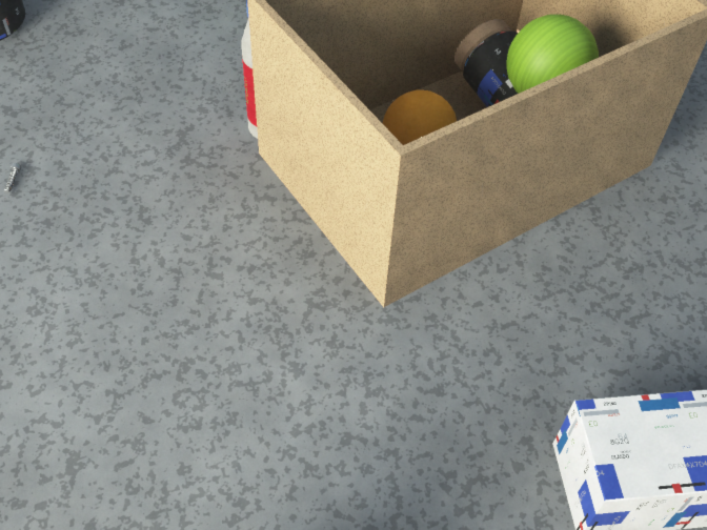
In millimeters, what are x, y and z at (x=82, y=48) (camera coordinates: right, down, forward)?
(-271, -216, 850)

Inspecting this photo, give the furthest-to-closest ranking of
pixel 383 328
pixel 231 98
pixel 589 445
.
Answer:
pixel 231 98, pixel 383 328, pixel 589 445

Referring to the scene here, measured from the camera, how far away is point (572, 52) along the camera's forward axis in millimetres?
656

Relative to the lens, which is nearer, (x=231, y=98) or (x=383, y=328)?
(x=383, y=328)

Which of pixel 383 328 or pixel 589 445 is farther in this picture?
pixel 383 328

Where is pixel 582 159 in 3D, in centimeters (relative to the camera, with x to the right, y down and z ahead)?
(18.7, -8.6, 68.8)

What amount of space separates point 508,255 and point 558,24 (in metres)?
0.19

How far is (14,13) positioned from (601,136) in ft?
1.90

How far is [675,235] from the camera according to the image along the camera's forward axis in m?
0.73

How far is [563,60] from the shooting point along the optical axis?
656 millimetres

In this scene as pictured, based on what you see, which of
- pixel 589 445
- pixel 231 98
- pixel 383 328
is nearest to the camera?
pixel 589 445

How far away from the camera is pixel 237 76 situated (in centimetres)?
83.3

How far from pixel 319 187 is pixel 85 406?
242 mm

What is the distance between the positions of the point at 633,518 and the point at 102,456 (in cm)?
35.8

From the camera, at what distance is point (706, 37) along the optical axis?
66.2cm

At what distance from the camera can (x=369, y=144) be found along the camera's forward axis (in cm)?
56.8

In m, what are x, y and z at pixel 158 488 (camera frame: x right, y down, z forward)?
(-0.132, 0.151, 0.575)

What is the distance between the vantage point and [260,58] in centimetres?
66.9

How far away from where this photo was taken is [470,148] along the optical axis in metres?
0.58

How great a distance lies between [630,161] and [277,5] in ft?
1.10

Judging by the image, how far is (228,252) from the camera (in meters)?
0.70

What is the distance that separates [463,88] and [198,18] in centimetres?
28.8
